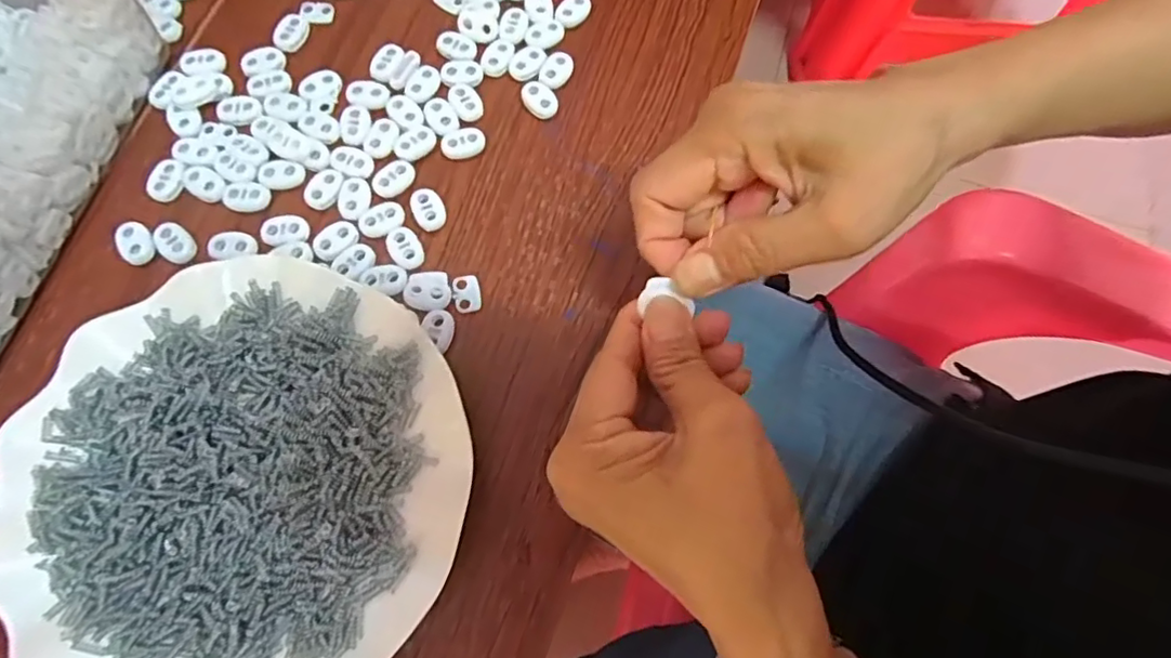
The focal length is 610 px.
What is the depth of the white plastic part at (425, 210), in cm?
30.8
